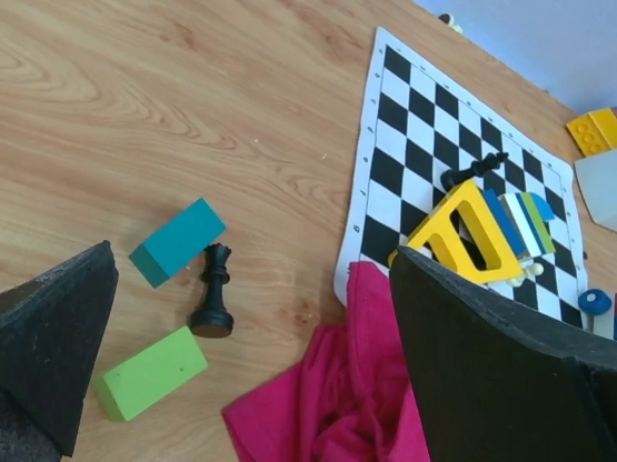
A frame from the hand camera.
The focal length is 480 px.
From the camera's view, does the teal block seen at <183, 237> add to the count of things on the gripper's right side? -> no
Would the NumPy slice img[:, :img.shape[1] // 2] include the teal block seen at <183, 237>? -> yes
